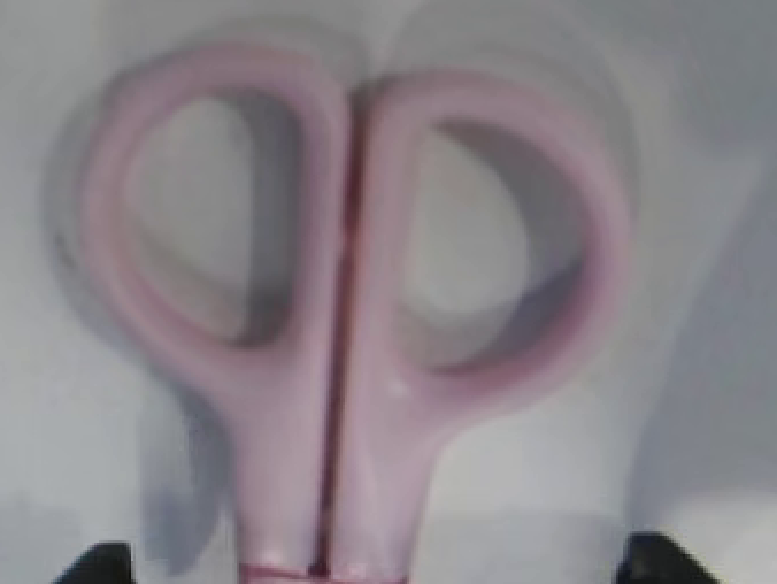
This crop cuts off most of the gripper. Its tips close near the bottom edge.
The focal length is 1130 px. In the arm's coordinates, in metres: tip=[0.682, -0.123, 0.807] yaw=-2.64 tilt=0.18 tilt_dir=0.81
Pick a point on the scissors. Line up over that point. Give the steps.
Scissors: at (327, 435)
Spot straight below the gripper: (368, 572)
Offset right in the image ≈ -0.004 m
Offset up in the image ≈ 0.019 m
Image right, in the arm's axes = (cos(yaw), sin(yaw)) = (cos(-2.64), sin(-2.64)) = (-0.877, -0.481)
Image up, in the arm's axes = (-sin(yaw), cos(yaw)) = (0.481, -0.877)
Move = offset right × image right + offset up × image up = -0.004 × (-0.877, -0.481) + 0.019 × (0.481, -0.877) = (0.013, -0.015) m
Goal = tip + move = (0.682, -0.123) + (0.013, -0.015) = (0.695, -0.138) m
Length of the move = √(0.013² + (-0.015)²) = 0.01985 m
Already lined up (within 0.02 m)? 0.01985 < 0.02, so yes
